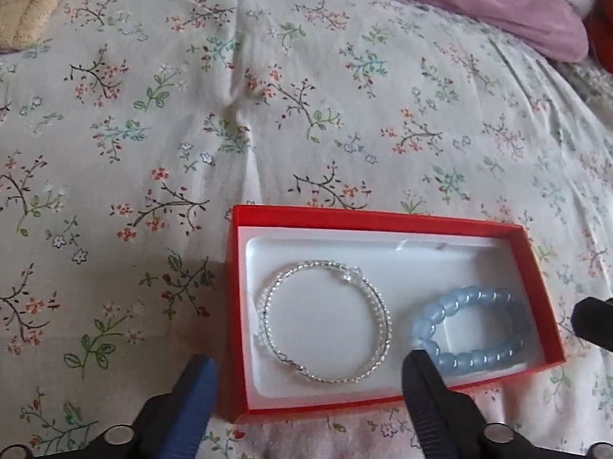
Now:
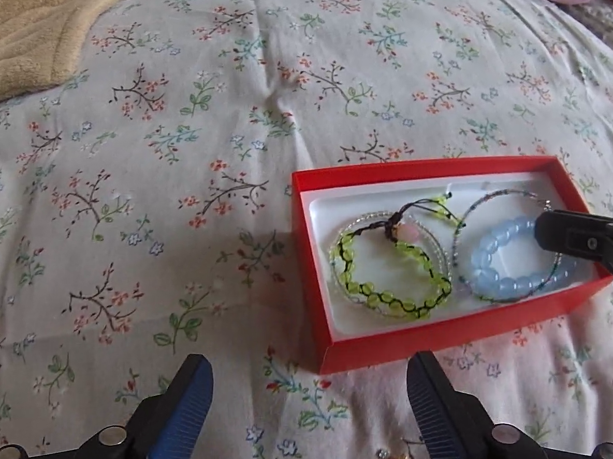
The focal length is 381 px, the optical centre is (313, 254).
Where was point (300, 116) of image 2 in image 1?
[258, 133]
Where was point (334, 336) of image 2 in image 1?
[250, 397]
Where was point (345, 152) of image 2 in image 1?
[297, 182]
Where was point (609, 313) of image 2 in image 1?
[546, 391]
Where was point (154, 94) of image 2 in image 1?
[111, 80]
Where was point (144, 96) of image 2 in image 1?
[101, 80]
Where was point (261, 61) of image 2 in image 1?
[230, 65]
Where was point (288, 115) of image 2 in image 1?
[245, 130]
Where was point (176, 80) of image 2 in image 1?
[137, 69]
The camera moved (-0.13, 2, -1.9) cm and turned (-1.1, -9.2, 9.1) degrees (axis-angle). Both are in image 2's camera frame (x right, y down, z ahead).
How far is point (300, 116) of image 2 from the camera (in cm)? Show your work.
In image 1: (258, 133)
Lens distortion: too large to triangulate
Depth by eye ≈ 28.8 cm
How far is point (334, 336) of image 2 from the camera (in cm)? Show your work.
In image 1: (250, 397)
Lens distortion: too large to triangulate
Depth by eye ≈ 15.1 cm
